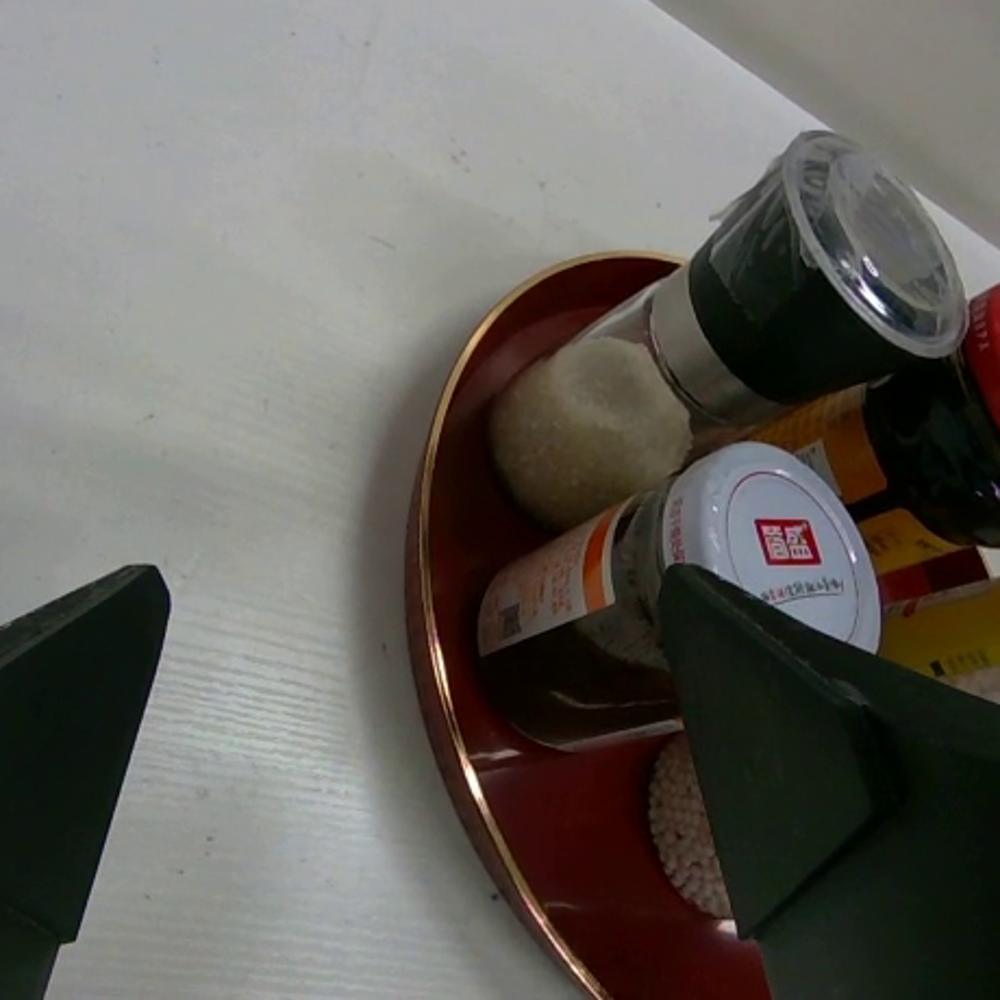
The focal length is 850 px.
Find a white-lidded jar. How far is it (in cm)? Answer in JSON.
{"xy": [575, 672], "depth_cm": 21.9}
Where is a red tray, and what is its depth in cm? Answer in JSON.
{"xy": [555, 820], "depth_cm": 24.8}
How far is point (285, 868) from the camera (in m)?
0.208
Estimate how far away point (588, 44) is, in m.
0.433
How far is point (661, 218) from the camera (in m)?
0.406
